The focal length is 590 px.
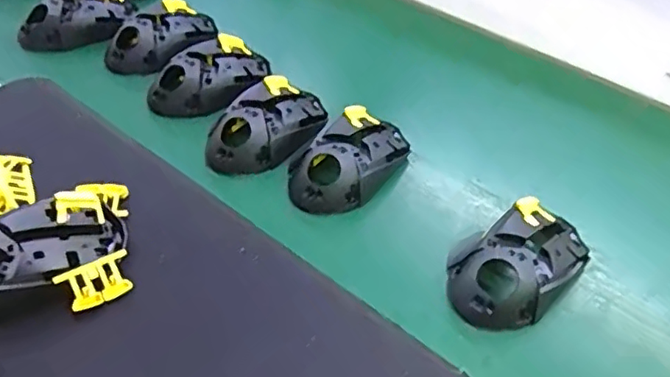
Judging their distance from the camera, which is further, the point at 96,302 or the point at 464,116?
the point at 464,116

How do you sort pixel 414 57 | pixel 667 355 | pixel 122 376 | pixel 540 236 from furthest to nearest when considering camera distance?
pixel 414 57 > pixel 667 355 > pixel 540 236 > pixel 122 376

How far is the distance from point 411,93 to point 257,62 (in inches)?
14.38

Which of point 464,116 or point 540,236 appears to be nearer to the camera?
point 540,236

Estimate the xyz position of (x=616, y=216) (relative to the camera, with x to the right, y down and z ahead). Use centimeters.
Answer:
(35.3, 3.5, 73.5)

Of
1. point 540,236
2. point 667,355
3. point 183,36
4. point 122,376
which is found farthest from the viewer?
point 667,355

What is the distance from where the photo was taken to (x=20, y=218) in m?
0.379

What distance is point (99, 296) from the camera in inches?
14.61

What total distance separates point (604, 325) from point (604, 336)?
1.4 centimetres

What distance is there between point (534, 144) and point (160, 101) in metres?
0.478

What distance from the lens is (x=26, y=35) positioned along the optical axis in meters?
0.592

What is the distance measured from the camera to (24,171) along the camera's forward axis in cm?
44.8

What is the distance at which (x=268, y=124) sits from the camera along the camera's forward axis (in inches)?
18.83

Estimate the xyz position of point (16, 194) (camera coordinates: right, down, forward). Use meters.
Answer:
(-0.239, 0.005, 0.440)

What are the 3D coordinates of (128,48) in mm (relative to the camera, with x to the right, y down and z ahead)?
(-200, -135, 568)

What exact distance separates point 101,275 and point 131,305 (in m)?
0.026

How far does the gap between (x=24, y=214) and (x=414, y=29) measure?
0.579 meters

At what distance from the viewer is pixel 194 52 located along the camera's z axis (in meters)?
0.538

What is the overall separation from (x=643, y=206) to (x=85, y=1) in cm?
67.8

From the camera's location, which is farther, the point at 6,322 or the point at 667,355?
the point at 667,355

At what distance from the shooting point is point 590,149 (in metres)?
0.733

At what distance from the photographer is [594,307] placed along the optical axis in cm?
75.6

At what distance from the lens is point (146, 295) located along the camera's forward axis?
0.381 m
